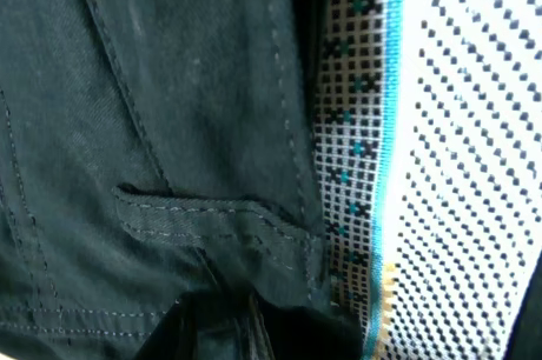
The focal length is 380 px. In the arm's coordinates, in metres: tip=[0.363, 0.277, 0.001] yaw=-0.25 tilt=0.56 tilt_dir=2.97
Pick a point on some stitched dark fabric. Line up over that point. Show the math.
Stitched dark fabric: at (96, 200)
Spot straight below the gripper: (241, 298)
Error right in the picture ≈ -0.050 m
Error up in the picture ≈ 0.015 m
Picture right, in the arm's axes = (cos(yaw), sin(yaw)) = (cos(-0.25), sin(-0.25)) = (0.969, -0.247)
Picture up, in the arm's axes = (-sin(yaw), cos(yaw)) = (0.247, 0.969)
Move = error right * picture right + error up * picture up = -0.050 * (0.969, -0.247) + 0.015 * (0.247, 0.969) = (-0.045, 0.027) m
Goal = tip + move = (0.363, 0.277) + (-0.045, 0.027) = (0.318, 0.304) m
Distance to move = sqrt((-0.045)^2 + 0.027^2) = 0.052 m
Lined up to begin with (within 0.02 m)? 0.052 >= 0.02, so no
